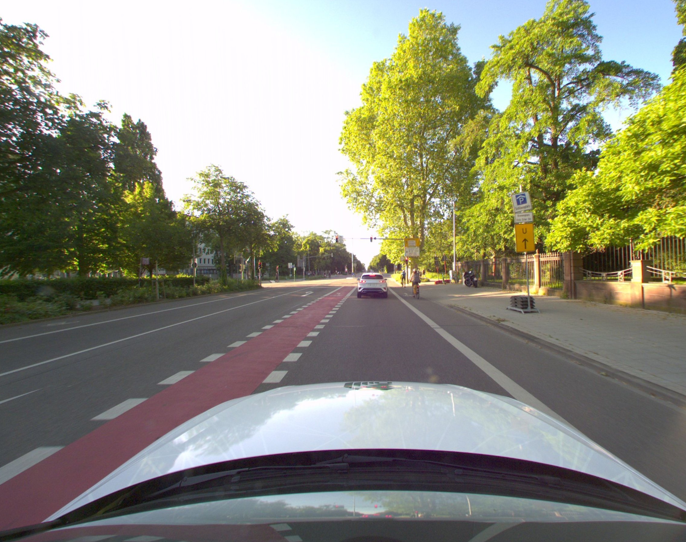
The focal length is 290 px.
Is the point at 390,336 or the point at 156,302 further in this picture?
the point at 156,302

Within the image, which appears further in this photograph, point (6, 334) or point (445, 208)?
point (445, 208)

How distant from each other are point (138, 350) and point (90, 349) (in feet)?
3.98

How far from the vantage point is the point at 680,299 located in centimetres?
728

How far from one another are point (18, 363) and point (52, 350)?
89cm

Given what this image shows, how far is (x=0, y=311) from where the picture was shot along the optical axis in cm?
1153

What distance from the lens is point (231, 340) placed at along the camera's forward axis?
23.1ft

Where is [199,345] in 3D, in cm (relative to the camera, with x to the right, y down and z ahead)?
(-307, 159, 661)

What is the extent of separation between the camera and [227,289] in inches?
1091

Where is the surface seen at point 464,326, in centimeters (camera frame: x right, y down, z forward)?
(332, 150, 779)

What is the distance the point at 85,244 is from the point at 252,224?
465 inches

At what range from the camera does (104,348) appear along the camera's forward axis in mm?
6695

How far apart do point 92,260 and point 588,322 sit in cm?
2909

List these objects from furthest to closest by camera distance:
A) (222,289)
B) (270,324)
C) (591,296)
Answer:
(222,289)
(591,296)
(270,324)

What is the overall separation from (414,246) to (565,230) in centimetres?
2519

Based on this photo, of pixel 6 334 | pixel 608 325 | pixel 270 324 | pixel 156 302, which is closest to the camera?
pixel 608 325

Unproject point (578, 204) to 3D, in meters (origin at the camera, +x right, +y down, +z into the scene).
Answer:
(7.53, -2.10, 8.85)

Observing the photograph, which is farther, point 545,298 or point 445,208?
point 445,208

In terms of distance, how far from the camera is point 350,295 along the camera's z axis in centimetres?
1946

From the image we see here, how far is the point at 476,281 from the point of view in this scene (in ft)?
66.7

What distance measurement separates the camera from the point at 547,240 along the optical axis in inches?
416

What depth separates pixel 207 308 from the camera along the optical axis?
1405 centimetres

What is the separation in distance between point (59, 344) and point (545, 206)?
780 inches
